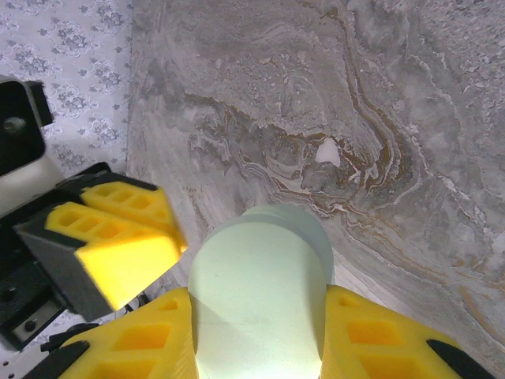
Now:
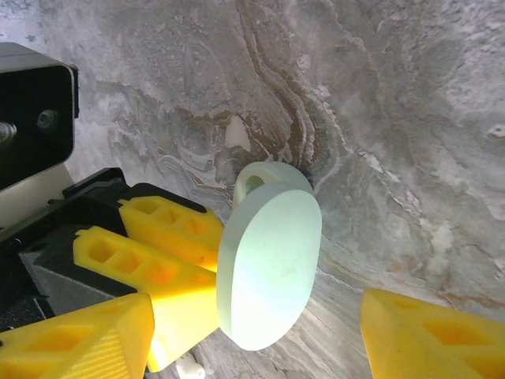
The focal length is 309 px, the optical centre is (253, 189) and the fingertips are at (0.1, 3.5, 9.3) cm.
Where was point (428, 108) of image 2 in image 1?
[499, 150]
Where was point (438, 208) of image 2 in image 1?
[499, 220]
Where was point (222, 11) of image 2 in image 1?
[329, 58]
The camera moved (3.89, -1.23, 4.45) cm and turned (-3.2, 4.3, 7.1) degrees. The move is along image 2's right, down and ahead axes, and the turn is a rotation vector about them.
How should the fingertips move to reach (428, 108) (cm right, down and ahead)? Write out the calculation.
In image 1: (499, 150)
Lens distortion: small
Without the rotation = (499, 150) rotated by (3.2, -4.3, -7.1) degrees = (458, 107)
Disparity in x = 458 - 428 = 30 px
Pixels from centre = 458 - 253 = 205 px
Depth = (focal length * move right - pixels from centre * move ahead) / disparity = (309 * 3.89 - 205 * 4.45) / 30 = (1202.01 - 912.25) / 30 = 289.76 / 30 = 9.7 cm
Right of the camera = (x - centre x) * depth / focal length = (428 - 253) * 9.7 / 309 = 5.5 cm
Down from the camera = (y - centre y) * depth / focal length = (108 - 189) * 9.7 / 309 = -2.5 cm
From the fingertips = (right, down, depth) - fingertips = (5.5, -2.5, 9.7) - (0.1, 3.5, 9.3) = (5.4, -6.0, 0.4) cm
Between the fingers? no
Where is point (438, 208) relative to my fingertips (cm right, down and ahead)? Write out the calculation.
In image 1: (499, 220)
Lens distortion: small
Without the rotation = (499, 220) rotated by (3.2, -4.3, -7.1) degrees = (464, 174)
Disparity in y = 174 - 208 = -34 px
Pixels from centre = 174 - 189 = -15 px
Depth = (focal length * move down - pixels from centre * move ahead) / disparity = (309 * (-1.23) - (-15) * 4.45) / (-34) = (-380.07 - (-66.75)) / (-34) = -313.32 / (-34) = 9.2 cm
Right of the camera = (x - centre x) * depth / focal length = (438 - 253) * 9.2 / 309 = 5.5 cm
Down from the camera = (y - centre y) * depth / focal length = (208 - 189) * 9.2 / 309 = 0.6 cm
From the fingertips = (right, down, depth) - fingertips = (5.5, 0.6, 9.2) - (0.1, 3.5, 9.3) = (5.4, -2.9, -0.1) cm
Between the fingers? no
